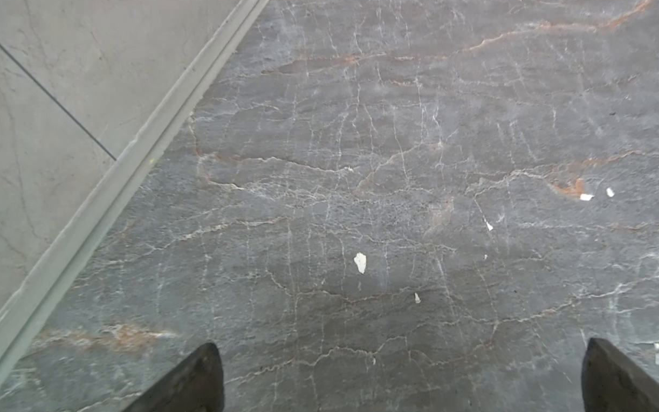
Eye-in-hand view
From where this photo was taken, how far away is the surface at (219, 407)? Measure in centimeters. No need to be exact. 11 cm
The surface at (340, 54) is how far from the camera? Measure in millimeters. 283 mm
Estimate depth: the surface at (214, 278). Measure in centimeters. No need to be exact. 21 cm
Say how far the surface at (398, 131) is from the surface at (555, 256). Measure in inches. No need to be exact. 5 in
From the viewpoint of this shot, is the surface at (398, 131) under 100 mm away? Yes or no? No
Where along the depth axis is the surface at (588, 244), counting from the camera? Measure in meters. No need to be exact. 0.17 m
